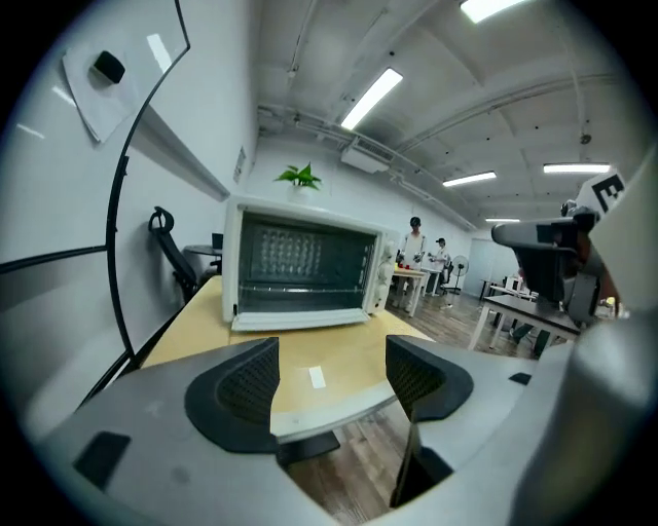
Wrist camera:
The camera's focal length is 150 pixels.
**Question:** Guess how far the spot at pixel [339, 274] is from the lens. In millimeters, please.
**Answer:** 544 millimeters.

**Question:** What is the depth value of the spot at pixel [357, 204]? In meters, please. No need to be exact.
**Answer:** 3.46 meters.

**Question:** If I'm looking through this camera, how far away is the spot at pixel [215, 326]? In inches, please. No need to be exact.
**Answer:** 11 inches.

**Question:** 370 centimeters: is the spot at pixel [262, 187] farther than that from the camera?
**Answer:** No.

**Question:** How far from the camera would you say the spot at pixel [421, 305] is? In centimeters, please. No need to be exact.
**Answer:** 283 centimeters.

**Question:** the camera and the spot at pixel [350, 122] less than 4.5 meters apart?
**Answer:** Yes.

